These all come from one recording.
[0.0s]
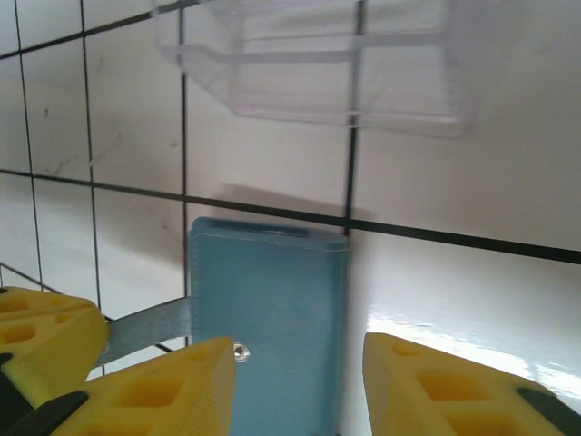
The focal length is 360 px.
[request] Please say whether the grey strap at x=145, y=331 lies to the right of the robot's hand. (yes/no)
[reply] no
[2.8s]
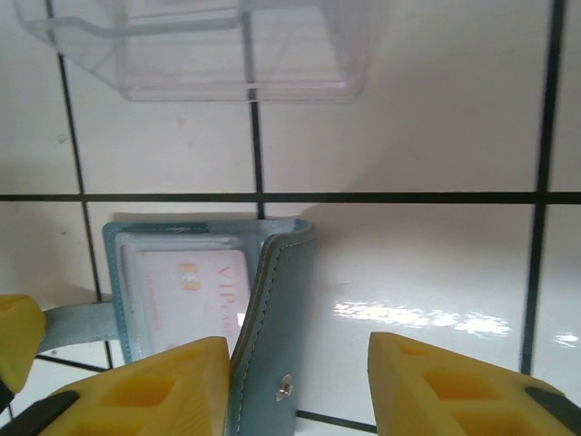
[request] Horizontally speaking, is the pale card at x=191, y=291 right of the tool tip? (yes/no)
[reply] no
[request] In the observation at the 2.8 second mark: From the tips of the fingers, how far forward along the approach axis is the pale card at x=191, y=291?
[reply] approx. 2.2 in
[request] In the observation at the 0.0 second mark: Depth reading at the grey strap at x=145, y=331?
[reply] approx. 6.3 in
